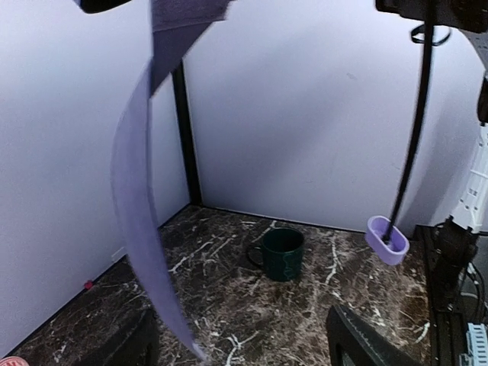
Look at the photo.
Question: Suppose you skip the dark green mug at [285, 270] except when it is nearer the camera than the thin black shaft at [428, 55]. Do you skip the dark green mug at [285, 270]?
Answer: Yes

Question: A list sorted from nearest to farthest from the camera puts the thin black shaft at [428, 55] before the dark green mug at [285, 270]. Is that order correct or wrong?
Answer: Correct

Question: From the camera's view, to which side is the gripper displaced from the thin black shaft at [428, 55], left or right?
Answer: Left

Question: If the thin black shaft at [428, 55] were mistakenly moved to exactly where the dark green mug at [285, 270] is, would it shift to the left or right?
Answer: Left

